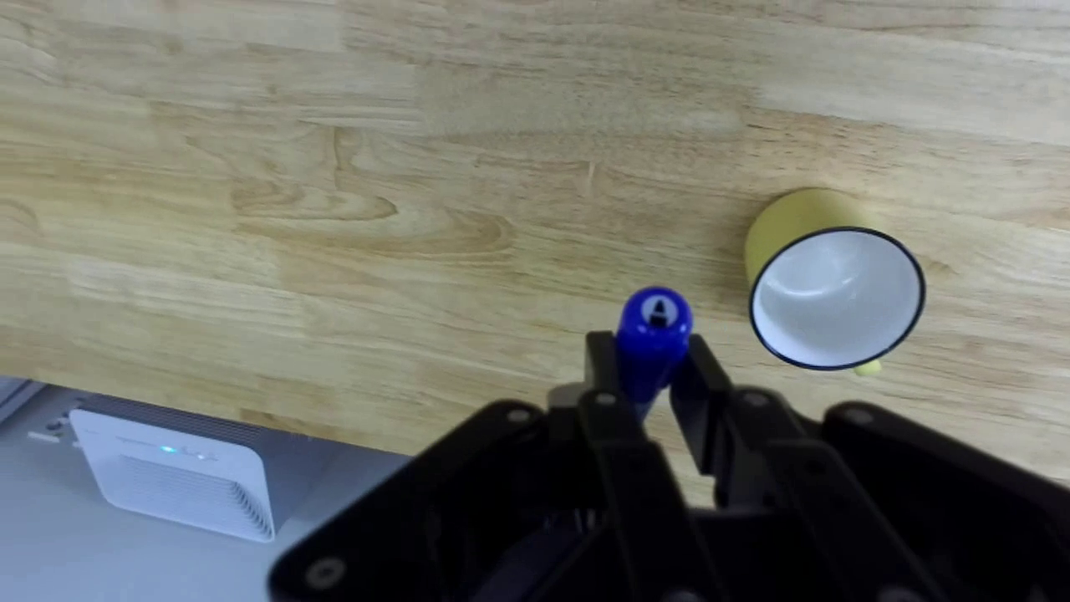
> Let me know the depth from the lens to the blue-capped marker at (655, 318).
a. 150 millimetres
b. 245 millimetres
a
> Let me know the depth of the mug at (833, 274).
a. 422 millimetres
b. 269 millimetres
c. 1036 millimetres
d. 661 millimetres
a
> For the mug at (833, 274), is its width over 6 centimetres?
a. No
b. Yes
b
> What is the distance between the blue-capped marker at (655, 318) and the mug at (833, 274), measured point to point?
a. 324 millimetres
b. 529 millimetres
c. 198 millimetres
a
